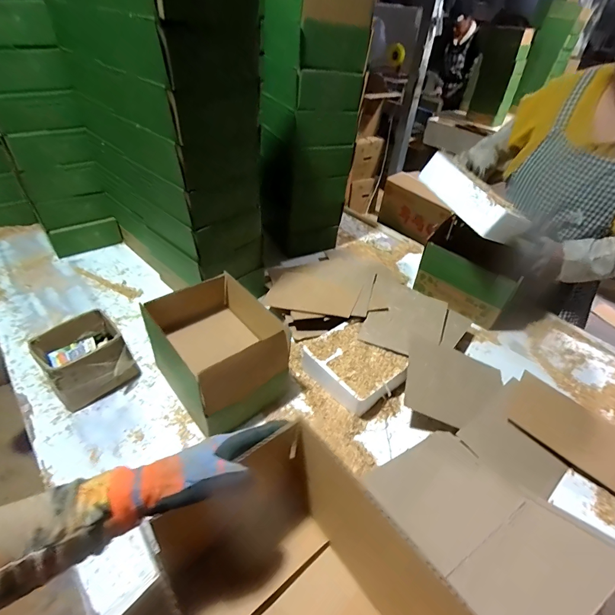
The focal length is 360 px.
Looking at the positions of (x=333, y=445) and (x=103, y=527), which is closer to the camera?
(x=103, y=527)

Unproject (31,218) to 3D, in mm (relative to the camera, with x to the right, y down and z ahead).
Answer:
(-1007, -323, 1307)

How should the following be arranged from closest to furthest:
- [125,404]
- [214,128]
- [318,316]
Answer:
[214,128]
[125,404]
[318,316]

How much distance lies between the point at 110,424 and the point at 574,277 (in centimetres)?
116.8

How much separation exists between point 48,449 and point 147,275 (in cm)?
55.9

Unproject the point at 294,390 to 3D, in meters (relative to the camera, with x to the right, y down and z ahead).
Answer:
(-0.028, 0.182, 0.788)

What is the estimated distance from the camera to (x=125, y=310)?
963 mm

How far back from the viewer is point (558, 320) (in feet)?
3.449

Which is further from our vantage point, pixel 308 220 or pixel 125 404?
pixel 308 220

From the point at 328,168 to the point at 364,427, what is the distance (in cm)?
71.1

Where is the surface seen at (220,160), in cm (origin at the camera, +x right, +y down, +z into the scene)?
(-17.4, -29.3, 71.7)

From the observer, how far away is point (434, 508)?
60.9 centimetres

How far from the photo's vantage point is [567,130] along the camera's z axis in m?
0.903

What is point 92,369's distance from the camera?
683 millimetres

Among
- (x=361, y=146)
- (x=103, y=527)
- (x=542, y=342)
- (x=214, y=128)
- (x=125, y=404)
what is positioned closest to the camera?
(x=103, y=527)

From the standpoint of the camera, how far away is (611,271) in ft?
3.041

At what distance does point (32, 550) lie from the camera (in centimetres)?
28.6

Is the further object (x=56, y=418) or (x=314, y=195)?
(x=314, y=195)

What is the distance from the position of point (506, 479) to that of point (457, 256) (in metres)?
0.541

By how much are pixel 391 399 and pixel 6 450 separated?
5.100 feet

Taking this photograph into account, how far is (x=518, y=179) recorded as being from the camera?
1007mm

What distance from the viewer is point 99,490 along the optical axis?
31.4 centimetres

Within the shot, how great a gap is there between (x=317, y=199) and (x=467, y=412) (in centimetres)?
70.3
